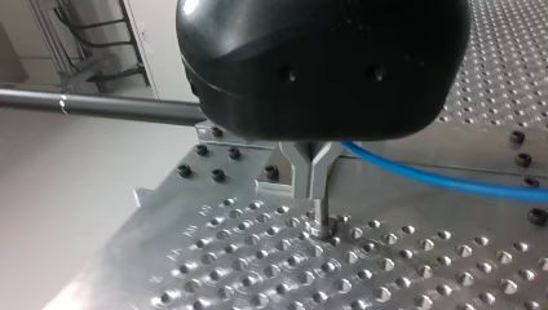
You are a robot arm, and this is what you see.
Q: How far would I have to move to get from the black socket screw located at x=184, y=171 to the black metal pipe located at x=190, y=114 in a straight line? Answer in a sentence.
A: The direct distance between the black socket screw located at x=184, y=171 and the black metal pipe located at x=190, y=114 works out to 17.3 centimetres.
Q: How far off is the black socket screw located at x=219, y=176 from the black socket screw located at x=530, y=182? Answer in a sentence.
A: Going straight from the black socket screw located at x=530, y=182 to the black socket screw located at x=219, y=176 covers 21.2 centimetres.
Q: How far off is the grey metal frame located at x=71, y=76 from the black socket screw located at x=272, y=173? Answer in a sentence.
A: The segment joining the black socket screw located at x=272, y=173 and the grey metal frame located at x=71, y=76 has a length of 193.3 centimetres.
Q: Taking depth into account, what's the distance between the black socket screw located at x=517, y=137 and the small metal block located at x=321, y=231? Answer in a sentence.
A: The vector from the black socket screw located at x=517, y=137 to the small metal block located at x=321, y=231 has a length of 17.7 centimetres.
